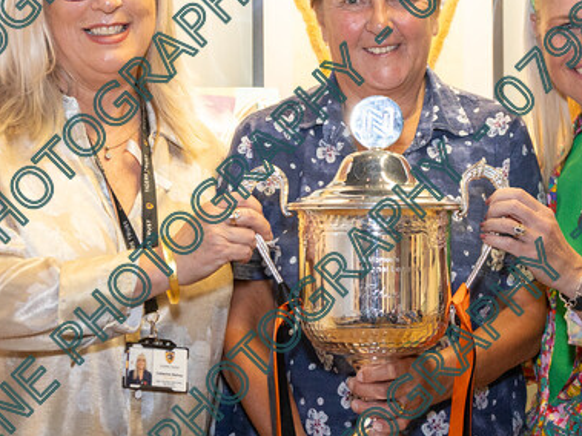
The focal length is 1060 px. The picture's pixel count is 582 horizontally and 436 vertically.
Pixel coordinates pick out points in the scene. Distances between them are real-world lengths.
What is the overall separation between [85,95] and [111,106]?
0.05 m

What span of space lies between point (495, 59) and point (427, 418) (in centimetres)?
99

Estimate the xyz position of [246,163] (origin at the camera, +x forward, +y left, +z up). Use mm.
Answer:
(1985, 81, 101)

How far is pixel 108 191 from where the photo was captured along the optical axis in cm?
190

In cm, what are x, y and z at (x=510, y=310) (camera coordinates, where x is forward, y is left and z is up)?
(196, -41, -17)

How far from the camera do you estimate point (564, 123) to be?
2035 mm

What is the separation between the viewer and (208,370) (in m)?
1.93

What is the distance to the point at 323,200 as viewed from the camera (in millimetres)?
1658

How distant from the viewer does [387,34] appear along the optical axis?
6.13 feet

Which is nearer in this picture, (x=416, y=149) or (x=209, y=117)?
(x=416, y=149)

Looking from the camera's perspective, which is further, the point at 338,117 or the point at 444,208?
the point at 338,117

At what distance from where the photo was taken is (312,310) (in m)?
1.73

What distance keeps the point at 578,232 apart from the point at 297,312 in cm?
52

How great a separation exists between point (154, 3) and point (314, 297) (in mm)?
627

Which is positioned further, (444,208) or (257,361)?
(257,361)

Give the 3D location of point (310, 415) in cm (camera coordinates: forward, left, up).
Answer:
(195, -4, -36)

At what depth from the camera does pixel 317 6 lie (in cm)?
196

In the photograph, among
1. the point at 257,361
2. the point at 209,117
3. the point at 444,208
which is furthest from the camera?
the point at 209,117

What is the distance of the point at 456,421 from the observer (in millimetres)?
1813

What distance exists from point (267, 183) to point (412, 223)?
0.38 m

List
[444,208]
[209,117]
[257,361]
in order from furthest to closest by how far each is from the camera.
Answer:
[209,117], [257,361], [444,208]

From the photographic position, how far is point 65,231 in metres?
1.84

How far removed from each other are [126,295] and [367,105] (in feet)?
1.68
